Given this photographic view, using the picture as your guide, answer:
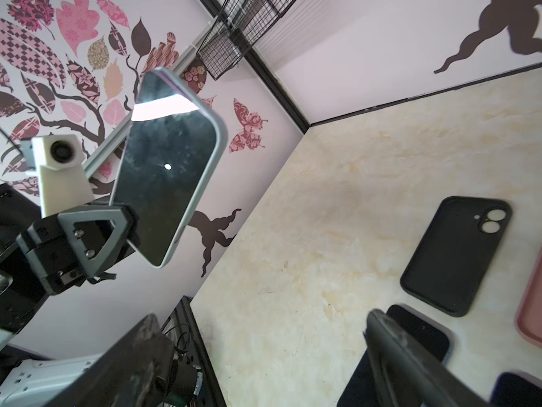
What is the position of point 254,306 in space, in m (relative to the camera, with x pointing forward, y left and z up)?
(0.498, 0.037, -0.206)

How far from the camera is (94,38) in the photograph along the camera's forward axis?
1.859 ft

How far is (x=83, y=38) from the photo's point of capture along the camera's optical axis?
55.6 cm

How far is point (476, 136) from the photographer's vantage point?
0.377 meters

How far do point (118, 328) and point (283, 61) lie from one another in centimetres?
93.6

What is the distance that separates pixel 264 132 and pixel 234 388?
0.704 m

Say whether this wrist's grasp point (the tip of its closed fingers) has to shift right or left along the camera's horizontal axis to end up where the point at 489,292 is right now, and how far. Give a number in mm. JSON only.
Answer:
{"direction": "right", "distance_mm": 242}

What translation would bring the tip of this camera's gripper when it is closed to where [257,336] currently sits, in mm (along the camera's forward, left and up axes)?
(349, 22, -191)

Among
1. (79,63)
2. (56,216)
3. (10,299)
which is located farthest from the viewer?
(79,63)

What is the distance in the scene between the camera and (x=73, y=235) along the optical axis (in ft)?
0.695

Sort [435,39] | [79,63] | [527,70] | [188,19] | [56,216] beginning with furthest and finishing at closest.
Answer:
[188,19] > [79,63] > [435,39] > [527,70] > [56,216]

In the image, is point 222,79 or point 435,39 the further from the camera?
point 222,79

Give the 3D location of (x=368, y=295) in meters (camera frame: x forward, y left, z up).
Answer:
(0.348, -0.143, -0.127)

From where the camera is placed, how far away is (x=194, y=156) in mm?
151

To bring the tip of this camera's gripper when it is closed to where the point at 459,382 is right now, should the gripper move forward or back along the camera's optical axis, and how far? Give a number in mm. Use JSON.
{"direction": "back", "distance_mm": 33}

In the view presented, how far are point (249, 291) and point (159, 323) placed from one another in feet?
1.316

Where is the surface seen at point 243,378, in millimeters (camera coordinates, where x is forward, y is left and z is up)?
(411, 50, -287)

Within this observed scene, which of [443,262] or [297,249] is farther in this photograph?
[297,249]

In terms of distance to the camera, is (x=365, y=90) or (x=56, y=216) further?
(x=365, y=90)

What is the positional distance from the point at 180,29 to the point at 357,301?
0.818m

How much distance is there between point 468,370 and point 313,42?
2.282 ft

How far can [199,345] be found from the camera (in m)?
0.543

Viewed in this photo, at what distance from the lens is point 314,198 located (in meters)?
0.580

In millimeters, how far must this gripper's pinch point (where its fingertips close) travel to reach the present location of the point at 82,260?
215

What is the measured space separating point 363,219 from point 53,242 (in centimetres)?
44.0

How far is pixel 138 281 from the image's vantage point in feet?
2.265

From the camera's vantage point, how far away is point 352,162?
55.6cm
